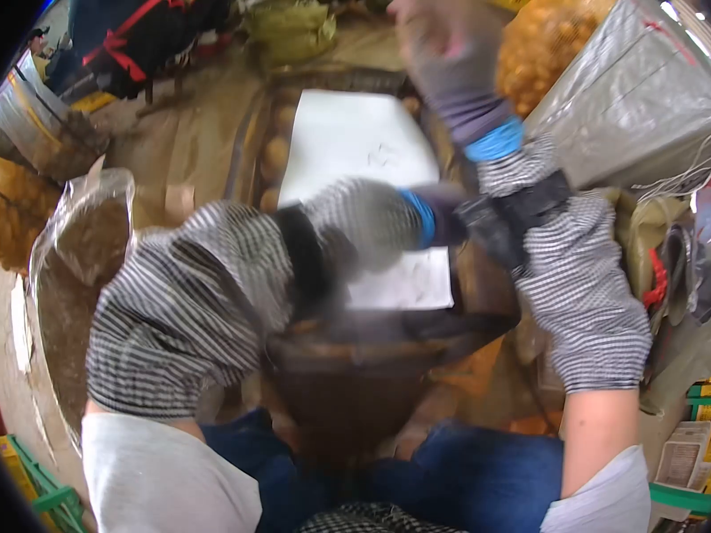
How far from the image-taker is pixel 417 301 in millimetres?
407

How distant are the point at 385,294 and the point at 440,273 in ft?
0.315

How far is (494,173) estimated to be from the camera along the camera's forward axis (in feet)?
0.605

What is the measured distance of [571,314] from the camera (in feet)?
0.548

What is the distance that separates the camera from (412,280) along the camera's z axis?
0.422m

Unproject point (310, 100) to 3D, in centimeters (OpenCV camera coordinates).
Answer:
(-9.9, -34.6, 49.0)

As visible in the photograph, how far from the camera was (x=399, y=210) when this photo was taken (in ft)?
0.622

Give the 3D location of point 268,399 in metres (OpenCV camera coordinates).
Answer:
(-0.187, 0.279, 0.508)

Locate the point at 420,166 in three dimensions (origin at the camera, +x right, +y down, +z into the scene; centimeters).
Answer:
(12.4, -19.3, 49.1)

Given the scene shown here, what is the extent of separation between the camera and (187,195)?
40.5cm

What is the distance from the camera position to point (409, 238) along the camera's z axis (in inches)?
7.62

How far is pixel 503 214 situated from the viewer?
7.54 inches

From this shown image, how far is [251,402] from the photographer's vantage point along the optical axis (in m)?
0.512
